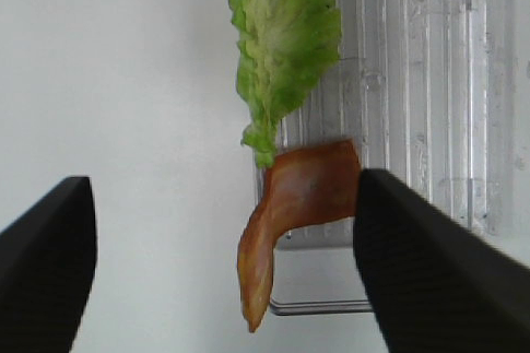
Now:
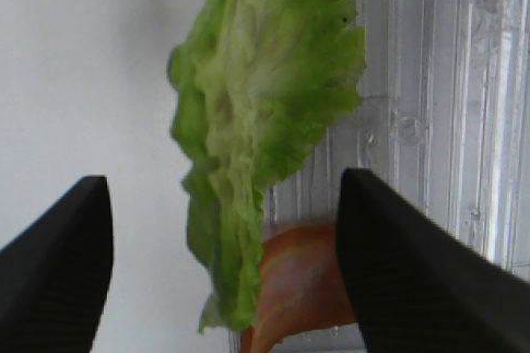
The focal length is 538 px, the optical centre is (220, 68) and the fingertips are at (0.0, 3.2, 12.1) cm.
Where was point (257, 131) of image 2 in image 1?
[272, 72]
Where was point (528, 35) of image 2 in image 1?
[446, 16]
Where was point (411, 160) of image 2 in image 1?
[375, 101]
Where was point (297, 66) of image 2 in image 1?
[298, 34]
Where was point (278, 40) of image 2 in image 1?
[285, 13]
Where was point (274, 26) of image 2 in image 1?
[283, 3]
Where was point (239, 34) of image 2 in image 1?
out of view
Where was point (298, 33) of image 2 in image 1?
[298, 11]
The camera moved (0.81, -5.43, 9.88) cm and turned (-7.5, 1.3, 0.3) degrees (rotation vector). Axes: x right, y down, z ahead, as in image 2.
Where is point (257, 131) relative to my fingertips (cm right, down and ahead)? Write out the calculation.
Match in image 1: (272, 72)
Lens distortion: small
Without the rotation = (272, 72) rotated by (7.5, -1.3, -0.3) degrees = (260, 1)
Disparity in y = 1 - 131 = -130 px
Pixels from centre = 1 - 68 = -67 px
Depth = (focal length * move down - pixels from centre * move ahead) / disparity = (538 * (-5.43) - (-67) * 9.88) / (-130) = (-2921.34 - (-661.96)) / (-130) = -2259.38 / (-130) = 17.4 cm
Right of the camera = (x - centre x) * depth / focal length = (257 - 220) * 17.4 / 538 = 1.2 cm
Down from the camera = (y - centre y) * depth / focal length = (131 - 68) * 17.4 / 538 = 2.0 cm
From the fingertips = (right, down, depth) - fingertips = (1.2, 2.0, 17.4) - (0.0, 3.2, 12.1) = (1.2, -1.2, 5.3) cm
Is that point where the fingertips would close? no
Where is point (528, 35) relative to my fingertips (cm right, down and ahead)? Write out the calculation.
Match in image 1: (446, 16)
Lens distortion: small
Without the rotation = (446, 16) rotated by (7.5, -1.3, -0.3) degrees = (436, -57)
Disparity in x = 436 - 528 = -92 px
Pixels from centre = 436 - 220 = 216 px
Depth = (focal length * move right - pixels from centre * move ahead) / disparity = (538 * 0.81 - 216 * 9.88) / (-92) = (435.78 - 2134.08) / (-92) = -1698.3 / (-92) = 18.5 cm
Right of the camera = (x - centre x) * depth / focal length = (528 - 220) * 18.5 / 538 = 10.6 cm
Down from the camera = (y - centre y) * depth / focal length = (35 - 68) * 18.5 / 538 = -1.1 cm
From the fingertips = (right, down, depth) - fingertips = (10.6, -1.1, 18.5) - (0.0, 3.2, 12.1) = (10.6, -4.3, 6.4) cm
Is that point where the fingertips would close? no
